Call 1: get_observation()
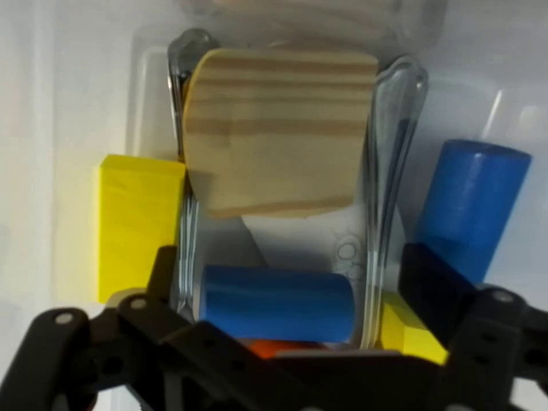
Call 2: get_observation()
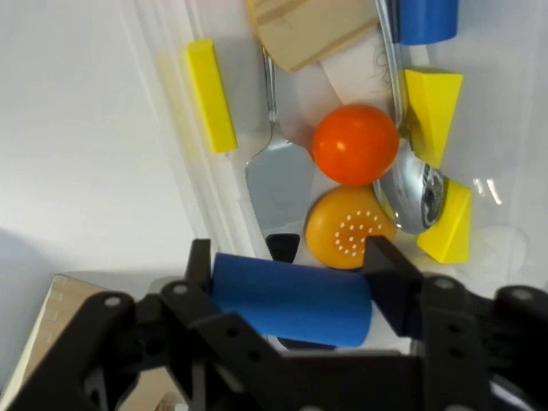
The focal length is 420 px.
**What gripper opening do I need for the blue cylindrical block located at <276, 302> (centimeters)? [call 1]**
2.9

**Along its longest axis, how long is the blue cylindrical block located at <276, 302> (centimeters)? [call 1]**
6.1

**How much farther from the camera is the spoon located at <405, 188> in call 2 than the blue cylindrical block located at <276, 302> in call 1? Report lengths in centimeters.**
13.2

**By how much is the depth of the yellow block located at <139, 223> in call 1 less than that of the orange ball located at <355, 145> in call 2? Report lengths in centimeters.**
11.2

